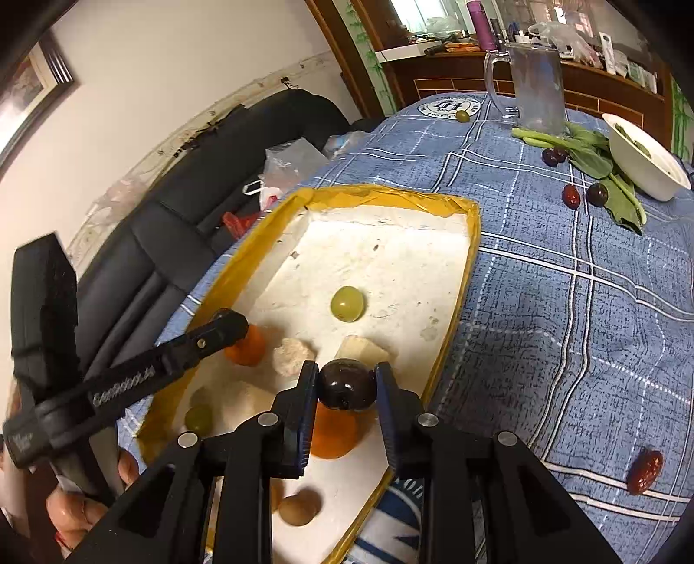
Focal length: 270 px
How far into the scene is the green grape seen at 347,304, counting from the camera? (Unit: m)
The estimated depth of the green grape seen at 347,304 from the camera is 0.190 m.
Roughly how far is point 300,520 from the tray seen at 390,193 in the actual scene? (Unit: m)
The distance separating point 300,520 and the tray seen at 390,193 is roughly 0.251 m.
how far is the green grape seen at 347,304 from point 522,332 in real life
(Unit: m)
The segment joining point 522,332 and the green grape seen at 347,304 has a length of 0.121 m.
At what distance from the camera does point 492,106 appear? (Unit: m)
Point 492,106 sits 0.340 m from the camera.
